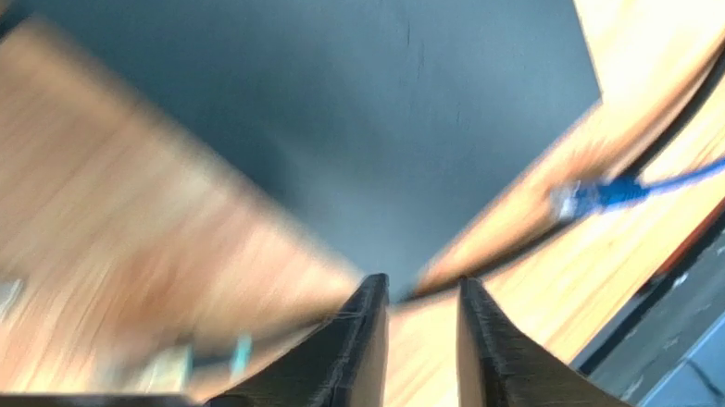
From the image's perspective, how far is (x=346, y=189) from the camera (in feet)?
0.52

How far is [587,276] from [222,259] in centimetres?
20.7

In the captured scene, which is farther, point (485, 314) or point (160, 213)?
point (160, 213)

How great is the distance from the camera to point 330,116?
144 millimetres

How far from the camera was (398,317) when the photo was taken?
24.6 centimetres

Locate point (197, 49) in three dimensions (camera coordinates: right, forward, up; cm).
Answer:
(-3.1, 12.1, 3.0)

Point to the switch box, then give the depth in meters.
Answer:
(282,46), 0.129 meters

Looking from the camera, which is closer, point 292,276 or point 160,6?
point 160,6

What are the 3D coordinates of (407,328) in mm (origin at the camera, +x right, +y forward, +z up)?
(20, 254, -54)

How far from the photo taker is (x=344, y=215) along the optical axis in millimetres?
164

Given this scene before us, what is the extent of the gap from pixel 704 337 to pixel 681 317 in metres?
0.07

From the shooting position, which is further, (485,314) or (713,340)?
(713,340)

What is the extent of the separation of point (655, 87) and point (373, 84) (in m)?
0.16

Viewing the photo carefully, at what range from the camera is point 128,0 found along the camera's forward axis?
0.11 metres

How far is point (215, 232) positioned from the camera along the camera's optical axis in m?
0.18

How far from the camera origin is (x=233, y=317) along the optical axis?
0.20 m

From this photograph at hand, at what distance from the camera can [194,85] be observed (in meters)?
0.12

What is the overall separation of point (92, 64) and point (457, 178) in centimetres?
10.2
